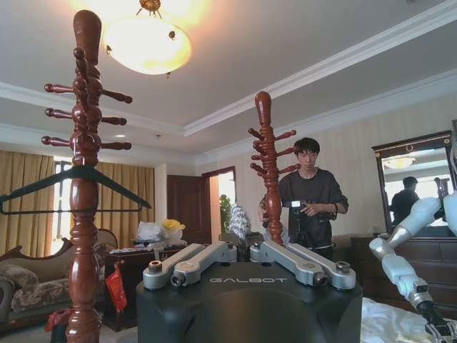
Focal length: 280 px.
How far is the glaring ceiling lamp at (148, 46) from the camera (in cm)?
184.4
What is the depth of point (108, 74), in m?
2.841
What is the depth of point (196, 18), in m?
2.135
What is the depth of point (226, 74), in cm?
296.7
